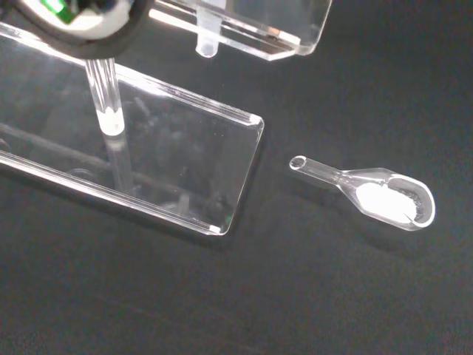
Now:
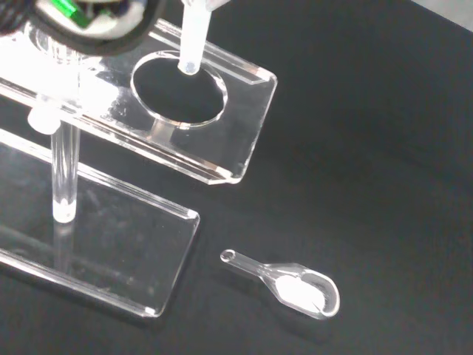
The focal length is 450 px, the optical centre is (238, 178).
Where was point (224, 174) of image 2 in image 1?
[290, 42]
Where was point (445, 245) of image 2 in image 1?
out of view
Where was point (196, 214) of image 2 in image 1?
[259, 119]
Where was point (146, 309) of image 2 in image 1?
[211, 227]
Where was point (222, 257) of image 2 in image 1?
[292, 164]
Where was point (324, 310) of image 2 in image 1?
[417, 220]
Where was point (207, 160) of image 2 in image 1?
[266, 25]
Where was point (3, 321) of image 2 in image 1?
[60, 243]
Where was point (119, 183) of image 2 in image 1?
[169, 88]
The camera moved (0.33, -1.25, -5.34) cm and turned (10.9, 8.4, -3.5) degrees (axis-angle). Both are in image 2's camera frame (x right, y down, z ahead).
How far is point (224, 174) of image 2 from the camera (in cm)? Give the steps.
Match in image 1: (290, 42)
Lens distortion: small
Corrected for the turn = (290, 42) rotated by (-10.9, -8.4, 3.5) degrees = (228, 133)
Disparity in y = 133 − 174 = -41 px
Pixels from centre = 133 − 178 = -45 px
Depth = (focal length × move down − pixels from centre × move ahead) / disparity = (450 × (-1.25) − (-45) × (-5.34)) / (-41) = (-562.5 − 240.3) / (-41) = -802.8 / (-41) = 19.6 cm
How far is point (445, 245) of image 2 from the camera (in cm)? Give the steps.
Match in image 1: out of view, so can't triangulate
Depth ≈ 47.2 cm
